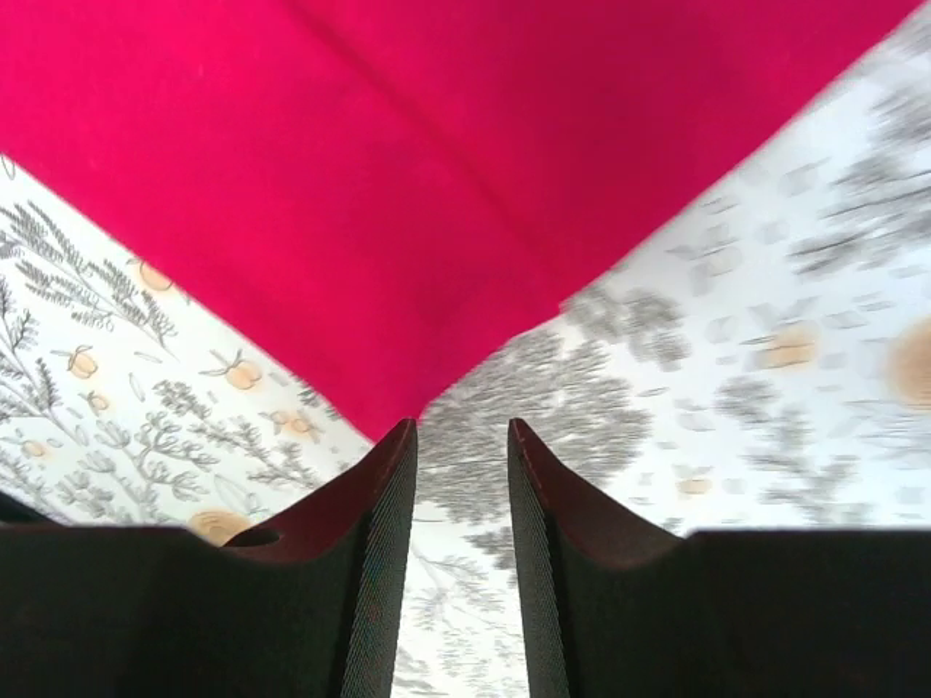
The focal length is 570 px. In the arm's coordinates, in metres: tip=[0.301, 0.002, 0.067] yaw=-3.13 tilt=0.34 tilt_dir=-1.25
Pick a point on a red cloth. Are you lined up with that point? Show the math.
Red cloth: at (383, 182)
Where the gripper would land: (479, 333)
Gap right in the image ≈ -0.028 m
Gap up in the image ≈ 0.049 m
Image right, in the arm's axes = (cos(yaw), sin(yaw)) = (cos(-3.13), sin(-3.13)) = (-1.000, -0.012)
Image up, in the arm's axes = (-sin(yaw), cos(yaw)) = (0.012, -1.000)
Move = gap right · image right + gap up · image up = -0.028 · (-1.000, -0.012) + 0.049 · (0.012, -1.000) = (0.029, -0.049) m
Goal = tip + move = (0.301, 0.002) + (0.029, -0.049) = (0.330, -0.047) m
Distance to move = √(0.029² + (-0.049)²) = 0.057 m
Lined up (within 0.02 m)? 0.057 ≥ 0.02, so no
